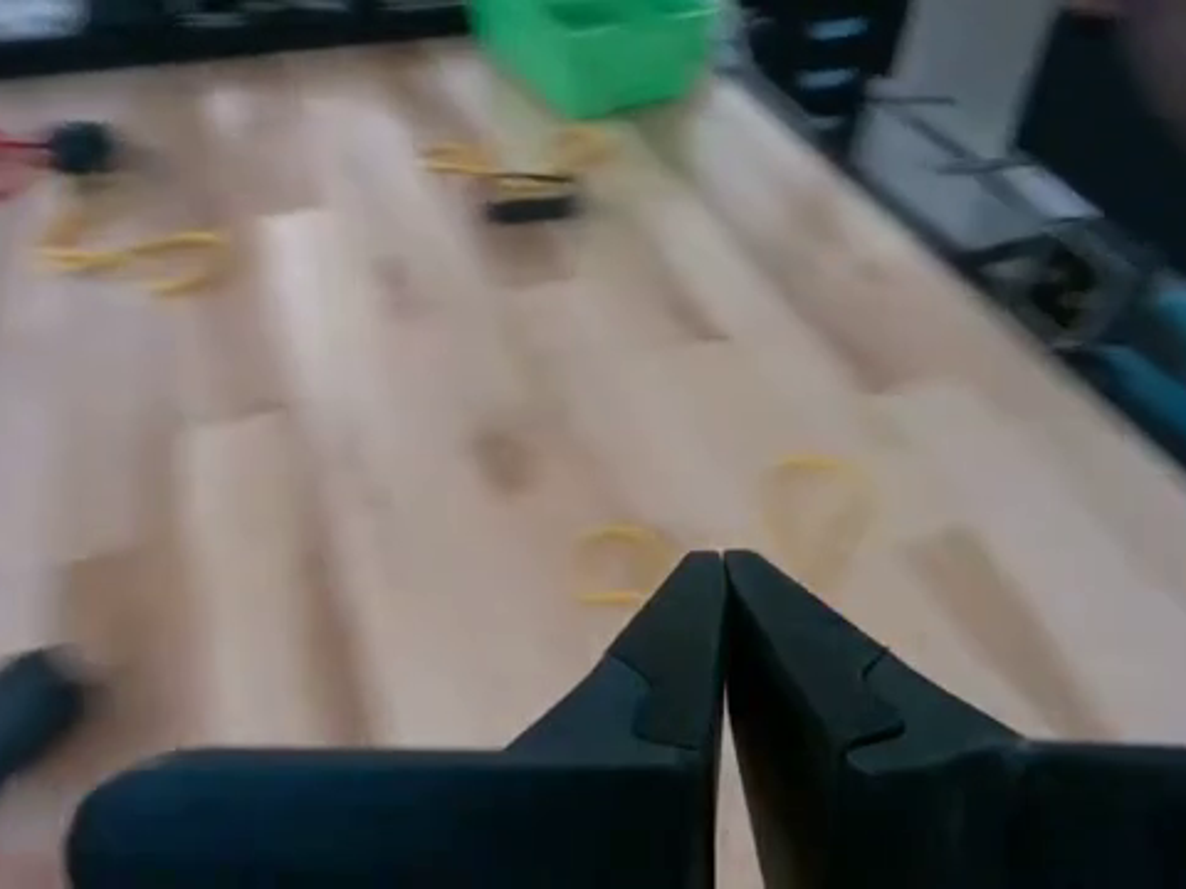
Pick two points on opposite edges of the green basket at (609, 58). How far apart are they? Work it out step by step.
Real span ≈ 14.2 cm
Opposite edges: (497, 59), (707, 59)
Span in the image = 707 − 497 = 210 px
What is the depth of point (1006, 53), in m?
2.73
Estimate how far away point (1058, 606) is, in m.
0.28
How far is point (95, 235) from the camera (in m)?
0.38
